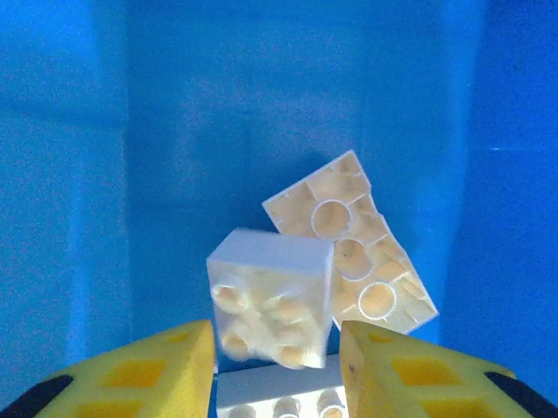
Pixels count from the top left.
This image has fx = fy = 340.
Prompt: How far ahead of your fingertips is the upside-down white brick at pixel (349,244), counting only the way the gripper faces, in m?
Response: Roughly 0.024m.

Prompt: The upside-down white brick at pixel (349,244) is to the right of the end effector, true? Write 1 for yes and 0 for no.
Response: 1

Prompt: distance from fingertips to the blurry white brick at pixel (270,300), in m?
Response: Roughly 0.015m.

